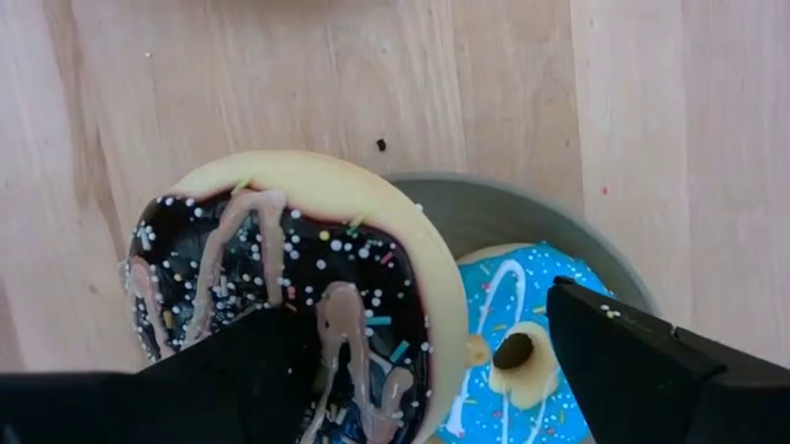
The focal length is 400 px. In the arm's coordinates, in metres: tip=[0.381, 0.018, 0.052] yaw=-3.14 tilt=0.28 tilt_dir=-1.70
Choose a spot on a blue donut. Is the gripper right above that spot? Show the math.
Blue donut: at (509, 273)
Where the gripper would land: (436, 291)
Gap right in the picture ~ 0.026 m
Gap up in the picture ~ 0.002 m
Picture right, in the arm's axes = (cos(yaw), sin(yaw)) = (cos(-3.14), sin(-3.14)) = (-1.000, -0.002)
Picture up, in the arm's axes = (-sin(yaw), cos(yaw)) = (0.002, -1.000)
Move = gap right * picture right + gap up * picture up = 0.026 * (-1.000, -0.002) + 0.002 * (0.002, -1.000) = (-0.026, -0.002) m
Target = tip + move = (0.381, 0.018) + (-0.026, -0.002) = (0.355, 0.016) m
Distance to move = sqrt((-0.026)**2 + (-0.002)**2) = 0.026 m
Lined up (within 0.02 m)? 0.026 >= 0.02, so no
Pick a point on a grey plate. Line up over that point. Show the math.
Grey plate: at (484, 213)
Where the gripper would land: (436, 291)
Gap right in the picture ~ 0.023 m
Gap up in the picture ~ 0.020 m
Picture right, in the arm's axes = (cos(yaw), sin(yaw)) = (cos(-3.14), sin(-3.14)) = (-1.000, -0.002)
Picture up, in the arm's axes = (-sin(yaw), cos(yaw)) = (0.002, -1.000)
Move = gap right * picture right + gap up * picture up = 0.023 * (-1.000, -0.002) + 0.020 * (0.002, -1.000) = (-0.023, -0.020) m
Target = tip + move = (0.381, 0.018) + (-0.023, -0.020) = (0.358, -0.002) m
Distance to move = sqrt((-0.023)**2 + (-0.020)**2) = 0.030 m
Lined up already (within 0.02 m)? 0.030 >= 0.02, so no
